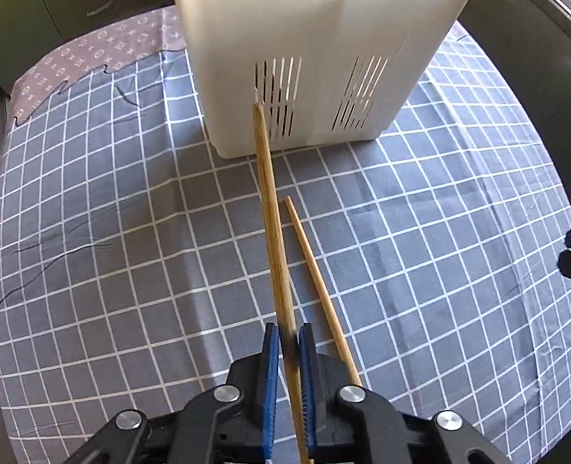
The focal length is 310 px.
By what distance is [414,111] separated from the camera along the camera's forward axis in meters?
0.26

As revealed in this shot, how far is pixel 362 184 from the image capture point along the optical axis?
22.7cm

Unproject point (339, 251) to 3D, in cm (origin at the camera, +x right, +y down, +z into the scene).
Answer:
(3.6, 1.3, 21.0)

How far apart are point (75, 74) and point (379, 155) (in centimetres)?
32.3

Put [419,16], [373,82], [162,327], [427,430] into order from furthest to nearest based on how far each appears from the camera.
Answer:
1. [162,327]
2. [373,82]
3. [419,16]
4. [427,430]

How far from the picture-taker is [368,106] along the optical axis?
7.56 inches

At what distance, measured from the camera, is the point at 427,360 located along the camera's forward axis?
0.19 meters

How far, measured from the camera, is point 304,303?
0.20 m

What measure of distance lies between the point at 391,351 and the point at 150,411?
0.553ft

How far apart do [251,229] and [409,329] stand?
0.425ft

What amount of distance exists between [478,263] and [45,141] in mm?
402

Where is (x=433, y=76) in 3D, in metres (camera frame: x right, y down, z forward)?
(0.155, -0.168, 0.277)

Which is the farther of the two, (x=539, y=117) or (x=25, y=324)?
(x=539, y=117)

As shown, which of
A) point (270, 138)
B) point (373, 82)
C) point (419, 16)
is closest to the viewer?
point (419, 16)

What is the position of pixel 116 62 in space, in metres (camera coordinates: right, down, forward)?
(-0.176, -0.182, 0.258)

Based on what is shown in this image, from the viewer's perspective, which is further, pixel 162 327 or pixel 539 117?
pixel 539 117

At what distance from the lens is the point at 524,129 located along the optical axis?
0.27 meters

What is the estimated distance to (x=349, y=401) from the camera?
7.2 cm

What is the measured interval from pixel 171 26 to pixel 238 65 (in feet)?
0.75

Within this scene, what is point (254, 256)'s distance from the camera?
0.20m

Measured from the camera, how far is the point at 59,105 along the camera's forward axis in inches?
9.43

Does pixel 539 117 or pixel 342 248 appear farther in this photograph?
pixel 539 117

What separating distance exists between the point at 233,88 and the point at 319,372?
0.14 meters
